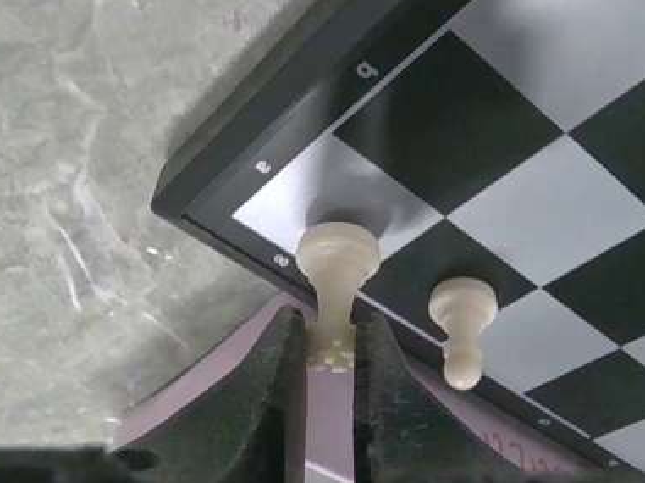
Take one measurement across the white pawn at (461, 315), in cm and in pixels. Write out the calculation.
True span ≈ 2.4 cm
Endpoints: (445, 381), (470, 279)
Span in pixels = √((470 - 445)² + (381 - 279)²) = 105 px
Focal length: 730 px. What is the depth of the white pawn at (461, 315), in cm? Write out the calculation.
Distance = focal length × true span / span in pixels = 730 × 2.4 / 105 = 16.7 cm
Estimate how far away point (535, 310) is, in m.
0.18
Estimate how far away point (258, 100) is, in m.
0.14
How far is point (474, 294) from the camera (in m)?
0.17
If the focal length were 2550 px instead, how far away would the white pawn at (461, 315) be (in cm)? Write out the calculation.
Distance = focal length × true span / span in pixels = 2550 × 2.4 / 105 = 58.3 cm
